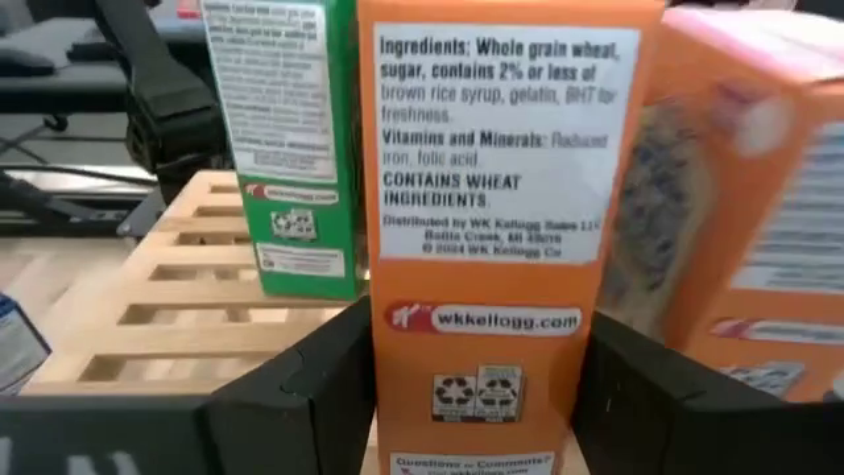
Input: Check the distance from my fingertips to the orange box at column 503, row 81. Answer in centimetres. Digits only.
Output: 6.3
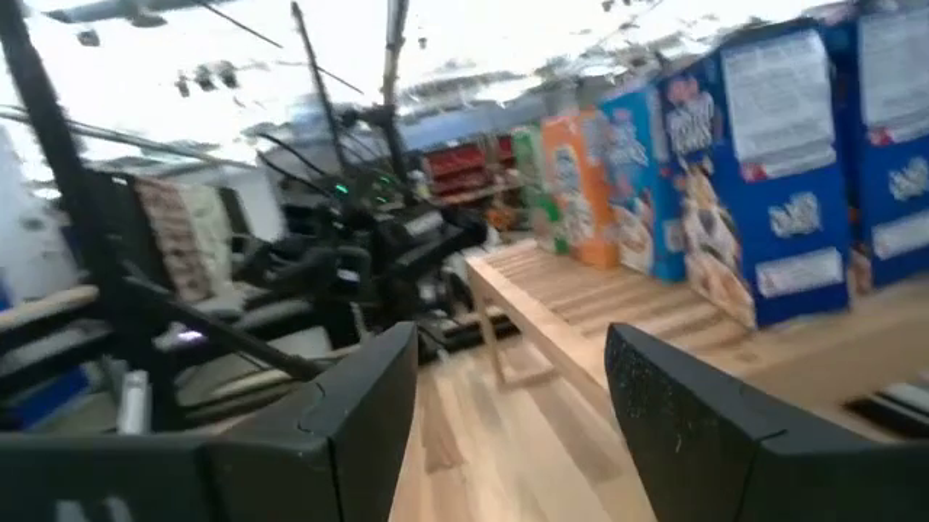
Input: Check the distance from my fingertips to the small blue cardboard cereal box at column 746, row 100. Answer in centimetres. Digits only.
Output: 15.5
